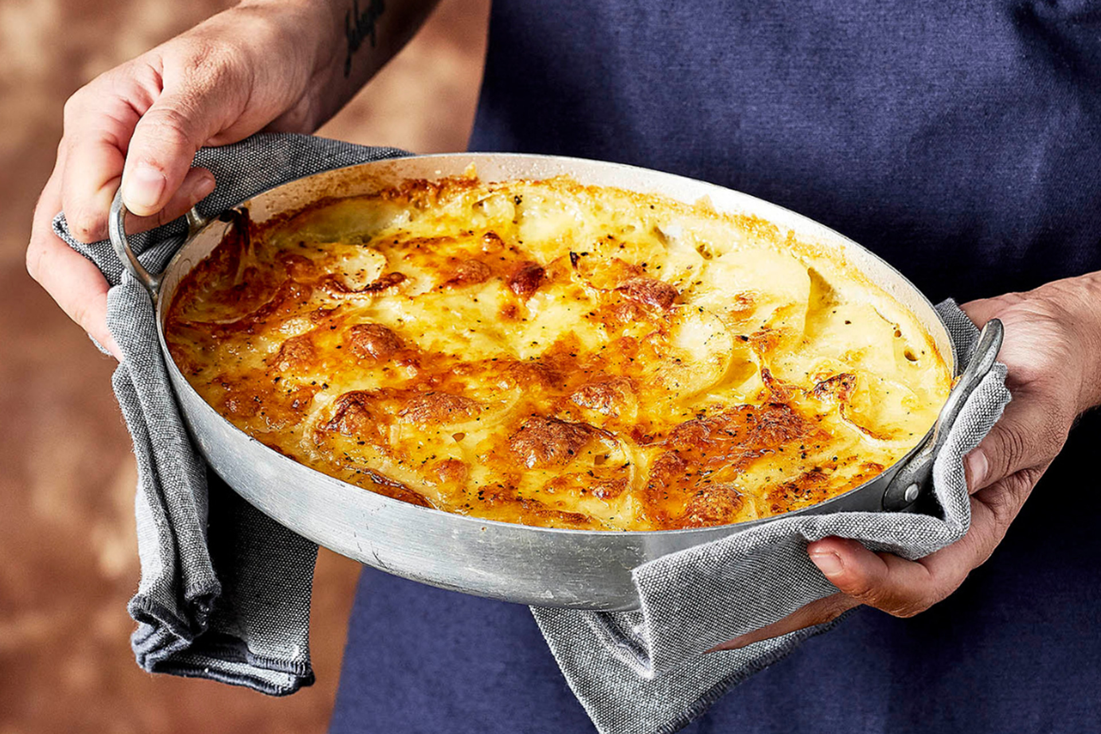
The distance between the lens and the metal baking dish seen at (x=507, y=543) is 26 inches.
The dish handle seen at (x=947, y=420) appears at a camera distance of 27 inches.
